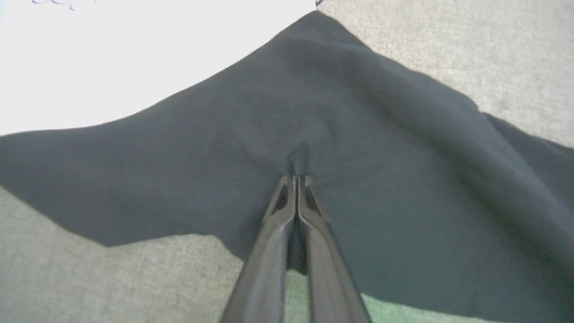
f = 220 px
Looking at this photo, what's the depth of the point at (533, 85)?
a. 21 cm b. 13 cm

b.

